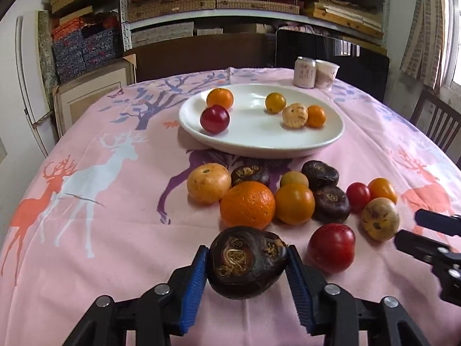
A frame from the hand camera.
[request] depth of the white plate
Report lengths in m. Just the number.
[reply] 0.285
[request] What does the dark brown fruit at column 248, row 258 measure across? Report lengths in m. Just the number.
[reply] 0.041
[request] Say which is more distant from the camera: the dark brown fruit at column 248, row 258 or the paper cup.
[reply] paper cup
